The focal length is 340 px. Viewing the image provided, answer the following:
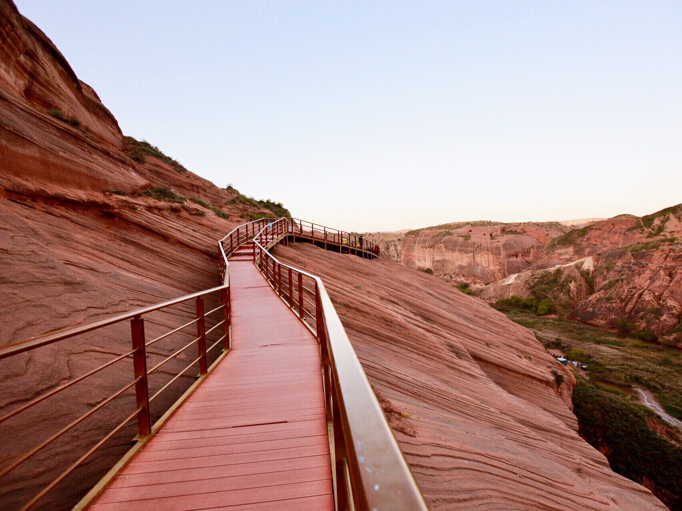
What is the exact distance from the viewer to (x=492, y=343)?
1105cm

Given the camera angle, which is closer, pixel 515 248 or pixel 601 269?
pixel 601 269

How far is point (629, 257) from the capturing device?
127ft

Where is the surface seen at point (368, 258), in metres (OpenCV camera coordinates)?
(1.89, 0.19, 22.37)

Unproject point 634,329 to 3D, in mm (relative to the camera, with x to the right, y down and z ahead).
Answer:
(28885, 7345, 32518)

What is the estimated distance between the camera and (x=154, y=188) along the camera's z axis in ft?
45.5

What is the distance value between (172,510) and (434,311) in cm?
1076

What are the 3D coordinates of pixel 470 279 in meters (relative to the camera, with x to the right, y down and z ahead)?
(23.79, 4.44, 61.31)

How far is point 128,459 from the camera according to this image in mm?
2251

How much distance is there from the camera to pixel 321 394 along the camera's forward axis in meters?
3.04

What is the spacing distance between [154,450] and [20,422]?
144 cm

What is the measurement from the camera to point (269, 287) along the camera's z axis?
8.22 m

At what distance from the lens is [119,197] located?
1081cm

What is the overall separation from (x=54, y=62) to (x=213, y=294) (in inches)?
486

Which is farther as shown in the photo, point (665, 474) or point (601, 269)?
point (601, 269)

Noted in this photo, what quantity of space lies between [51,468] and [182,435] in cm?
114

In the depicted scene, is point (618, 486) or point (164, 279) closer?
point (618, 486)

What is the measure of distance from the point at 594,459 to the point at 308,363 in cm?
640

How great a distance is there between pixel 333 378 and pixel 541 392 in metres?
10.8

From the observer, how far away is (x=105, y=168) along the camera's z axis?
37.6 ft

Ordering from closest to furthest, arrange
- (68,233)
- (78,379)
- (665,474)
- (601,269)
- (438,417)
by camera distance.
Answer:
(78,379) → (438,417) → (68,233) → (665,474) → (601,269)

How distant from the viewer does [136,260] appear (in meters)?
8.52

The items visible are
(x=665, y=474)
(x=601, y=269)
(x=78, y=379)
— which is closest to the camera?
(x=78, y=379)
